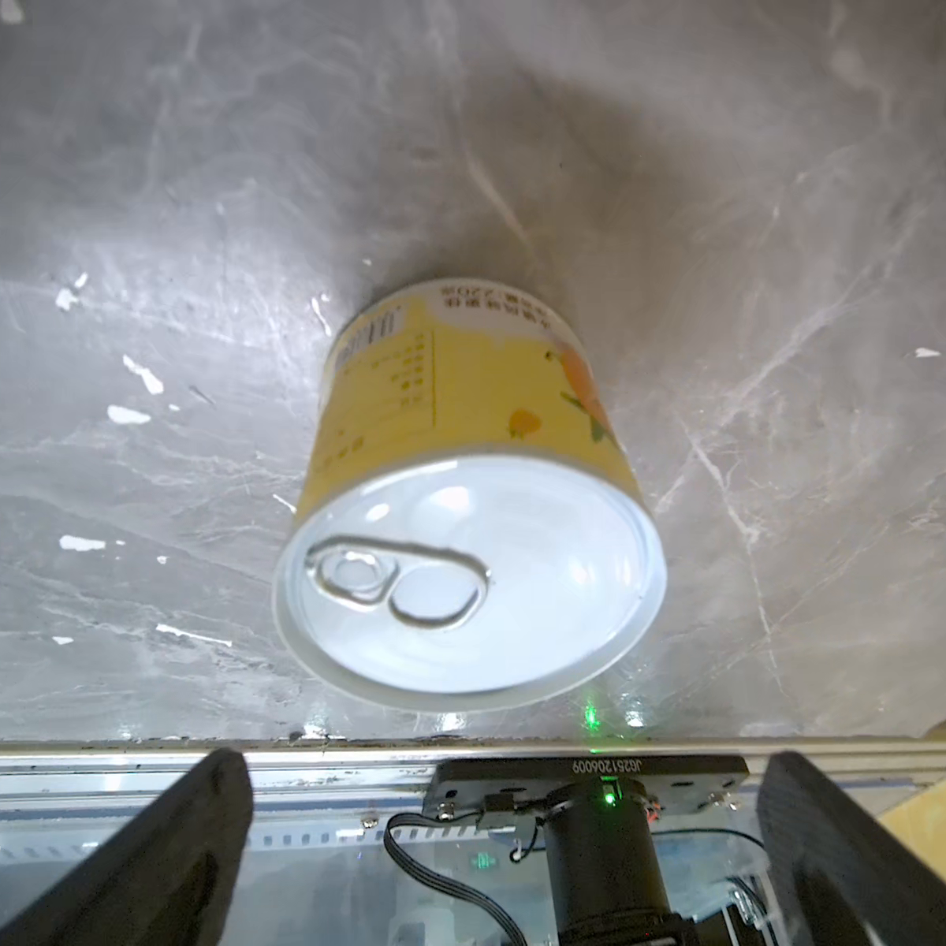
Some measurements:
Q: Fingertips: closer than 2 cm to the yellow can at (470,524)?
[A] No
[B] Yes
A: [A]
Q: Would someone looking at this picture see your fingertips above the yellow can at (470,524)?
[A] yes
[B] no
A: [B]
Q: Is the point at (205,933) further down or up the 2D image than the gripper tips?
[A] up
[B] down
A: [B]
